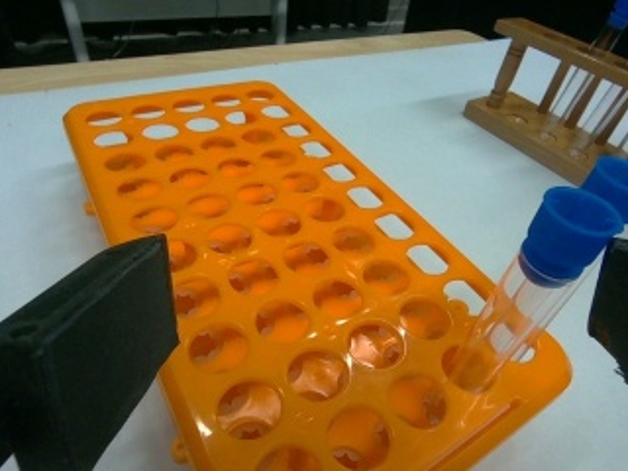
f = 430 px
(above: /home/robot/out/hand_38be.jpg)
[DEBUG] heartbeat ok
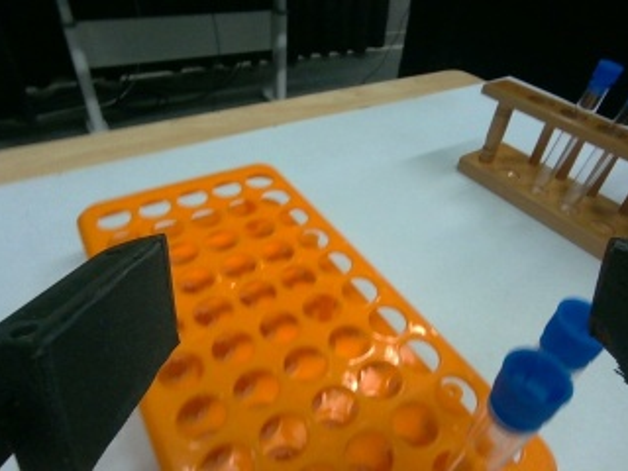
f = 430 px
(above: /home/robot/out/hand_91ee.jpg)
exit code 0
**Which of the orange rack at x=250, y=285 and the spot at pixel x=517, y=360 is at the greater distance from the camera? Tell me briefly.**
The orange rack at x=250, y=285, I'd say.

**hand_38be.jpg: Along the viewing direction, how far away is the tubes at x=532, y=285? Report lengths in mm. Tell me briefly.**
It's about 99mm away.

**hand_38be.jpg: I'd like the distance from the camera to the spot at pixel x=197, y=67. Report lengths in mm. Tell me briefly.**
The spot at pixel x=197, y=67 sits about 451mm away.

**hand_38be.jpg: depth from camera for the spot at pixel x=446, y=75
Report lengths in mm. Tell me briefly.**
The depth is 464mm.

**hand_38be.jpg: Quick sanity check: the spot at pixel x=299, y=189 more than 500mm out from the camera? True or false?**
False.

